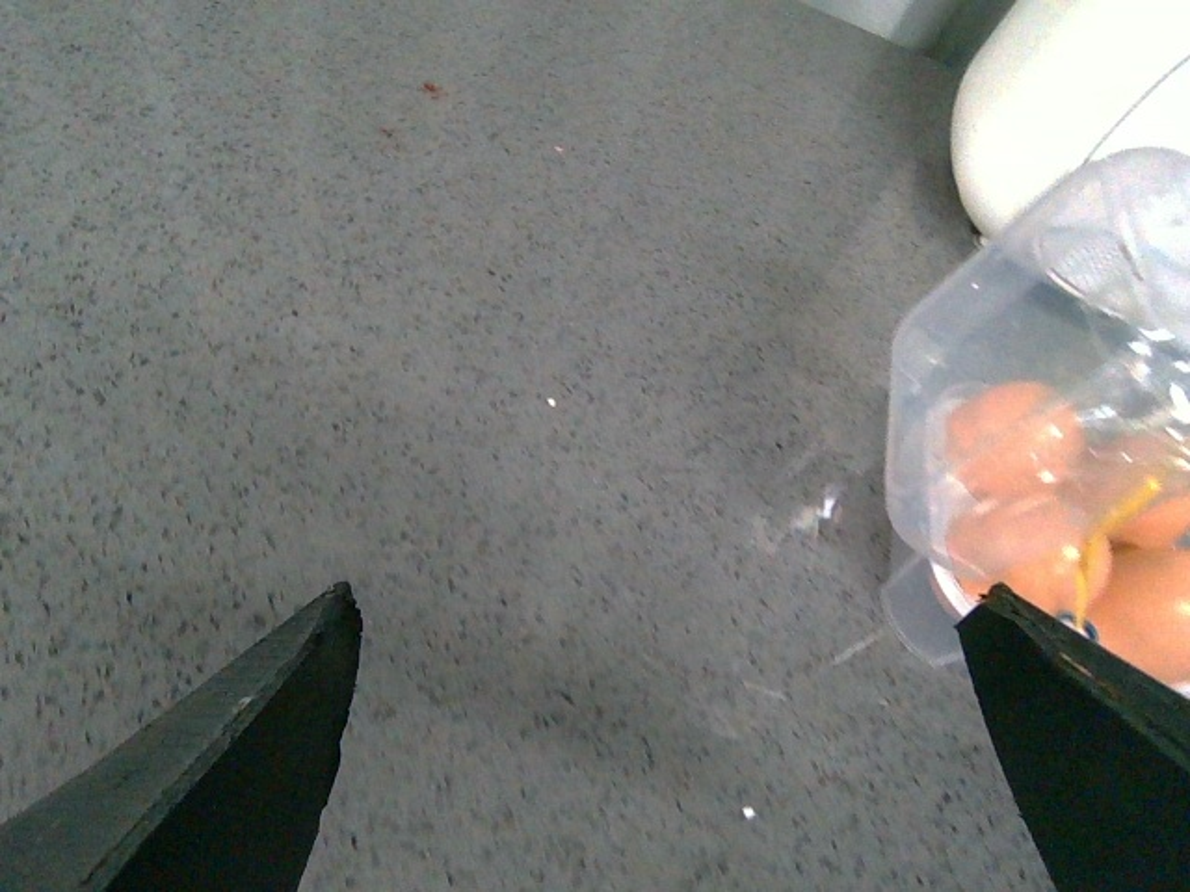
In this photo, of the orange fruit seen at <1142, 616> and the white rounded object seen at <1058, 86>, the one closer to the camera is the orange fruit.
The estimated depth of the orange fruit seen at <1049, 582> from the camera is twenty-two centimetres.
